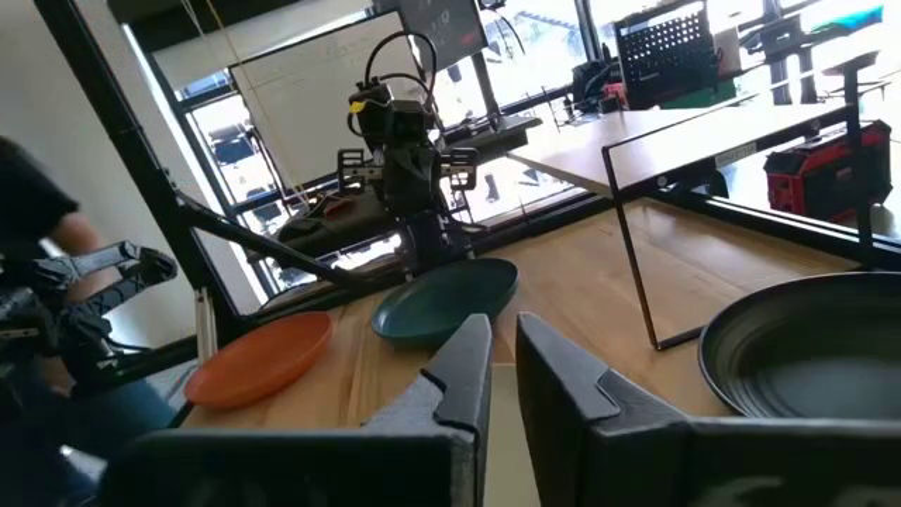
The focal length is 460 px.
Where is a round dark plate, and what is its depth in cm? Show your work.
Location: (424, 310)
Edges: (380, 336), (515, 266)
Span in pixels = √((515 - 380)² + (336 - 266)²) = 152 px
True span ≈ 19.3 cm
Depth = focal length × true span / span in pixels = 460 × 19.3 / 152 = 58.4 cm
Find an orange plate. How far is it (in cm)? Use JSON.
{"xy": [271, 357], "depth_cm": 64.6}
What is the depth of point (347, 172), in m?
0.576
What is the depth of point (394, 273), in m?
0.775
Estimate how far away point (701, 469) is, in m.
0.039
